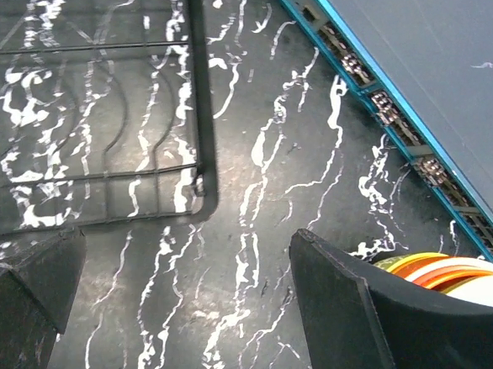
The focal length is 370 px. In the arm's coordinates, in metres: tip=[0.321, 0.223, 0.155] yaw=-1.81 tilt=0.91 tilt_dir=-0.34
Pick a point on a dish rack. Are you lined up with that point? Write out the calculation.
Dish rack: pixel (31, 118)
Where the gripper would land if lowered straight down: (170, 220)
Error right in the picture ≈ -0.103 m
Error up in the picture ≈ 0.077 m
Picture right, in the arm's axes = (cos(yaw), sin(yaw)) = (cos(-1.81), sin(-1.81)) = (-0.237, -0.972)
Picture up, in the arm's axes = (-sin(yaw), cos(yaw)) = (0.972, -0.237)
Move = error right · picture right + error up · picture up = -0.103 · (-0.237, -0.972) + 0.077 · (0.972, -0.237) = (0.099, 0.082) m
New position = tip + move = (0.321, 0.223) + (0.099, 0.082) = (0.420, 0.305) m
Length of the move = √(0.099² + 0.082²) = 0.129 m
Lined up (within 0.02 m)? 0.129 ≥ 0.02, so no
